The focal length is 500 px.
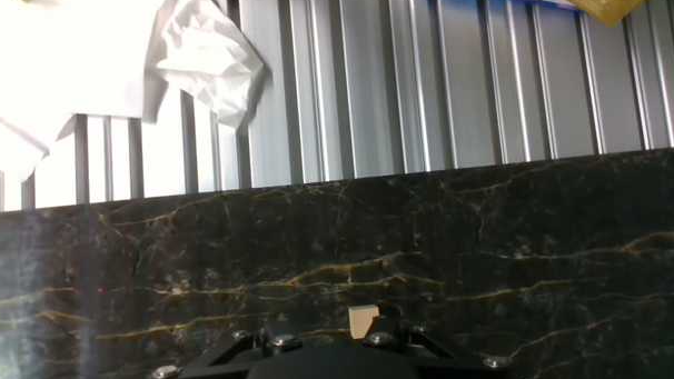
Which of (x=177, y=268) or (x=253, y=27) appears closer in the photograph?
(x=177, y=268)

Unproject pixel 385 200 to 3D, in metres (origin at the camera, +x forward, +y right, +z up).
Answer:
(0.384, 0.037, -0.009)

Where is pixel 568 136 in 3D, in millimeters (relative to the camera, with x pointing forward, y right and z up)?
(396, 183, 42)

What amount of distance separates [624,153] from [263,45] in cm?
29.7

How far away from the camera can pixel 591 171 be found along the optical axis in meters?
0.392

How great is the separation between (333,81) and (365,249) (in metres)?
0.134

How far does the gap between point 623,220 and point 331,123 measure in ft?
0.781

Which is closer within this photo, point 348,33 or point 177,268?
point 177,268

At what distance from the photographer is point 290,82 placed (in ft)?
1.290

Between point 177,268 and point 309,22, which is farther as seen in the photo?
point 309,22

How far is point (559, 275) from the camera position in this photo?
1.254ft

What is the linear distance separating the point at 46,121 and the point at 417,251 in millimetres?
294

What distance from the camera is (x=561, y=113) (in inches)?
15.67

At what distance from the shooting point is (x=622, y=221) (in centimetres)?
38.9

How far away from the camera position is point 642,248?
0.387 metres

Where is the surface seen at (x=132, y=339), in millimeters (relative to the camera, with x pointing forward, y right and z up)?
(365, -147, -108)

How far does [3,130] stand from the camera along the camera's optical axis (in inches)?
14.80

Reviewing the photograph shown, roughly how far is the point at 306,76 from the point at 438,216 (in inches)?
5.91

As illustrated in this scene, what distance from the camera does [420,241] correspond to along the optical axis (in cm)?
38.1

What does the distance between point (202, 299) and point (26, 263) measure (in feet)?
0.427

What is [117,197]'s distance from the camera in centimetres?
37.8
